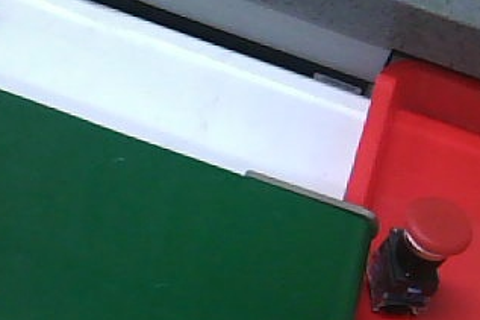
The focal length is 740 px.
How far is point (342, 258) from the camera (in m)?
0.40
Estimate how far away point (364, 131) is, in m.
0.51
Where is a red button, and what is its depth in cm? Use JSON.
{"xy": [438, 225], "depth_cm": 40.5}
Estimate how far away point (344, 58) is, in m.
0.56
